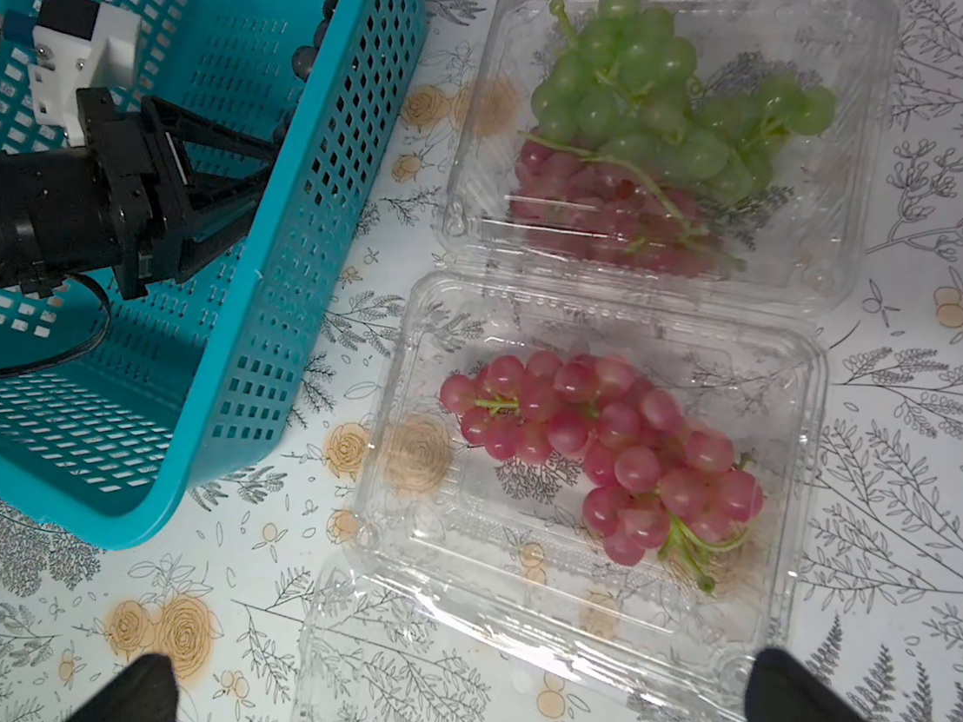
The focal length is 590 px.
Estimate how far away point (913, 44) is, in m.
0.280
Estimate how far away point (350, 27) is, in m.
0.264
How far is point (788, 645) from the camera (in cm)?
24.6
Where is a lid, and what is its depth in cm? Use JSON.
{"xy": [703, 189], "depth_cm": 25.8}
